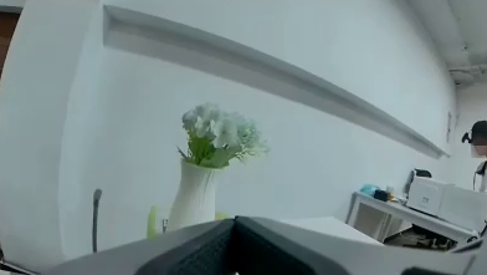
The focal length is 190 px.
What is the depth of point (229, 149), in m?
0.286
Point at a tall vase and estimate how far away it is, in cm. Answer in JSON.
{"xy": [195, 193], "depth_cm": 29.4}
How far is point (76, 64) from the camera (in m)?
0.602
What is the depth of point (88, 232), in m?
0.795
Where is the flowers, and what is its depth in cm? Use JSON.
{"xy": [220, 133], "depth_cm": 26.8}
